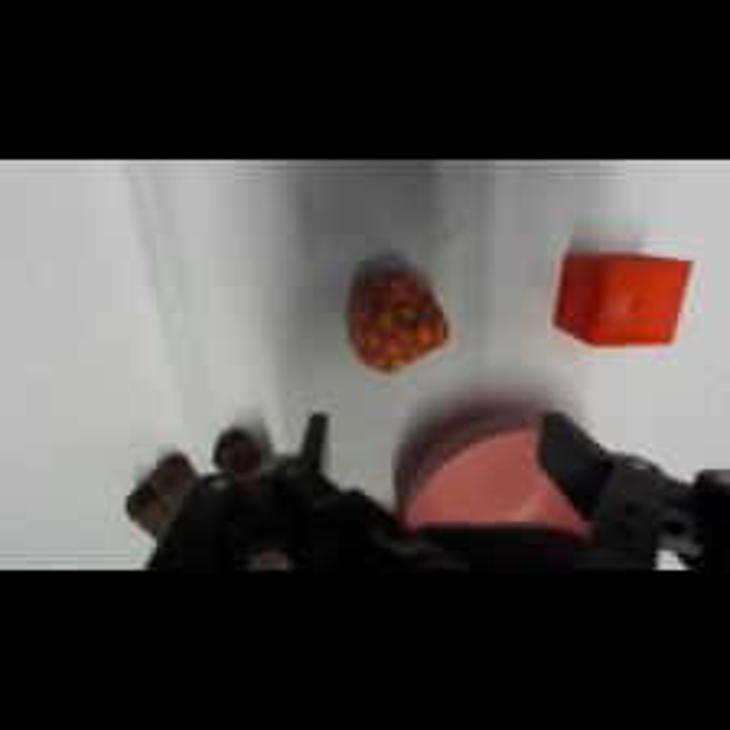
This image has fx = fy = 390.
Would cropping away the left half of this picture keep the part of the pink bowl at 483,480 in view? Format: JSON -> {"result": "yes"}
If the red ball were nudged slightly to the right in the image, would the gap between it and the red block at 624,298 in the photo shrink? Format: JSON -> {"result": "yes"}
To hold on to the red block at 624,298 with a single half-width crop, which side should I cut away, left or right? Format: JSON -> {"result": "left"}
